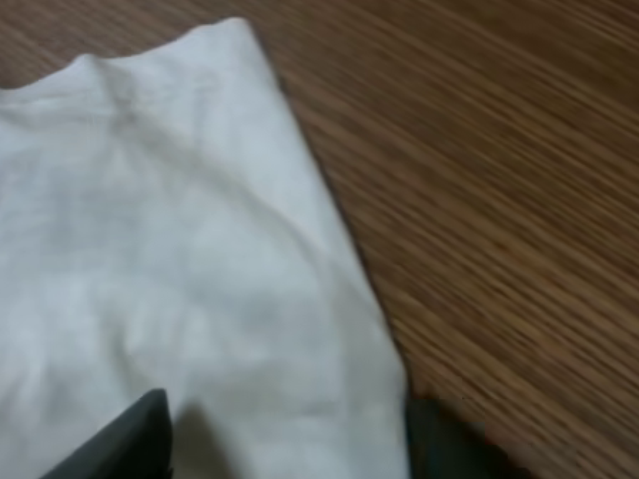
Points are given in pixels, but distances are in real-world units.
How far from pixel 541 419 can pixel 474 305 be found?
0.03m

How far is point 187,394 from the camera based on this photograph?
105 millimetres

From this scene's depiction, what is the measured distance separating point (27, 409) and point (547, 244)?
0.421 ft

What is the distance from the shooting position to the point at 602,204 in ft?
0.37

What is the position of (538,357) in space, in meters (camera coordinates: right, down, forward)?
(0.048, 0.026, 0.104)

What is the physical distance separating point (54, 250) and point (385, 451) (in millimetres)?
94

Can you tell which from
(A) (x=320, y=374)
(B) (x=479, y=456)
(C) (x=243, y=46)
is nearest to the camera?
(B) (x=479, y=456)

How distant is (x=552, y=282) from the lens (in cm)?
10.8

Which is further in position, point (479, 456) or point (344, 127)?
point (344, 127)

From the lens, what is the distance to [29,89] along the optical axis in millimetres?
129

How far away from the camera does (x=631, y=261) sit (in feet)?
0.35

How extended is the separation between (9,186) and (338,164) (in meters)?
0.09

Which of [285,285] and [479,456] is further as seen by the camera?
[285,285]

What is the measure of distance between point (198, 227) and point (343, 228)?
0.118 feet

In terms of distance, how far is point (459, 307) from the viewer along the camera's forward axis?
107mm

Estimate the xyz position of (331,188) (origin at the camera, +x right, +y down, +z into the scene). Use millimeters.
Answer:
(3, -13, 117)

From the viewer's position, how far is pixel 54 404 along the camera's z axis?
106mm

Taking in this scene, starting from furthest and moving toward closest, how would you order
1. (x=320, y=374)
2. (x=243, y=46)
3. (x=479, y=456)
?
(x=243, y=46)
(x=320, y=374)
(x=479, y=456)

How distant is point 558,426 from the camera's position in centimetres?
10.0

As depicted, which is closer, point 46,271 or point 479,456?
point 479,456

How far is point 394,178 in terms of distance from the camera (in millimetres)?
116

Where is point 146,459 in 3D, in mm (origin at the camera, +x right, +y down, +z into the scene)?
(-29, 37, 76)

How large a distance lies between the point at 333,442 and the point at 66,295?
74 millimetres
